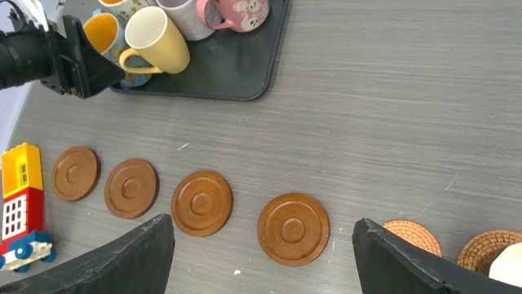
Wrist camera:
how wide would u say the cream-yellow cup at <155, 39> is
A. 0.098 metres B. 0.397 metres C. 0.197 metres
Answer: A. 0.098 metres
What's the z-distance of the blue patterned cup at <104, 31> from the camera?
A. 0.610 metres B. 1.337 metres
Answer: A. 0.610 metres
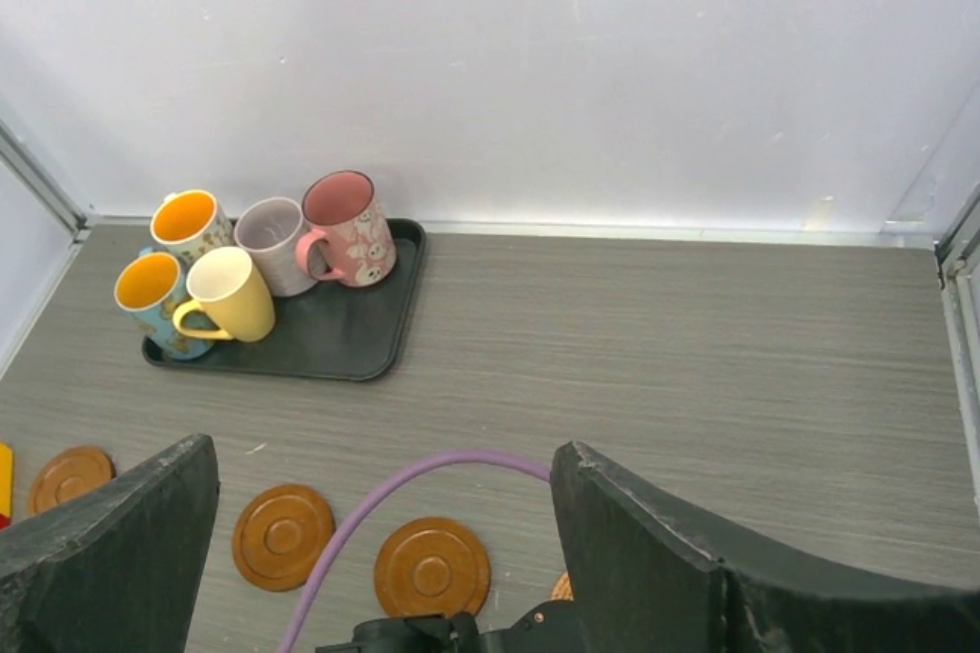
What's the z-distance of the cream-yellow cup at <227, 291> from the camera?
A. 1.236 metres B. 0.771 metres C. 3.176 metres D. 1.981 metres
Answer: B. 0.771 metres
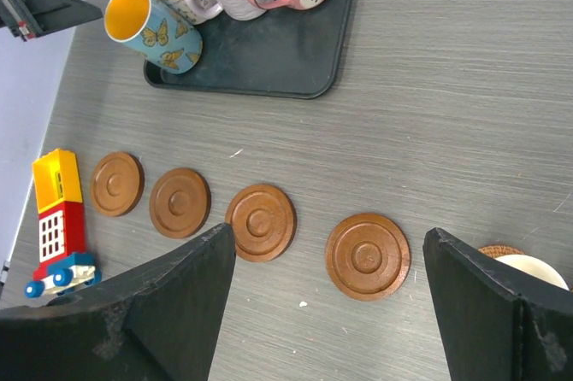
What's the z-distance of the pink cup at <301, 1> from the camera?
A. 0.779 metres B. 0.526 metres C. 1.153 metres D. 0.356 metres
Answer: B. 0.526 metres
